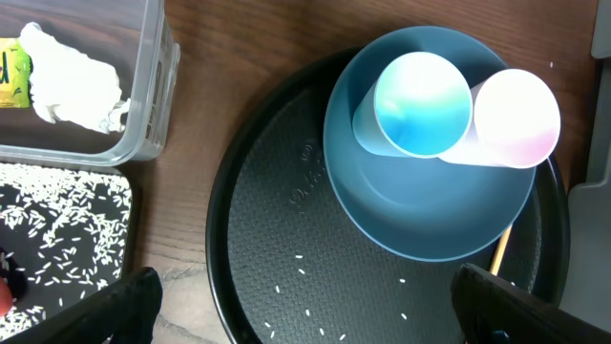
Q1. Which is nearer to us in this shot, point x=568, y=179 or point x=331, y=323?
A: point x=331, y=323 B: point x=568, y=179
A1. A

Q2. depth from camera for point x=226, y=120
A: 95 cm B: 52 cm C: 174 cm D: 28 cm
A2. D

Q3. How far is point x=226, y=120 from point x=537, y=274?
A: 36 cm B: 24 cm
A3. A

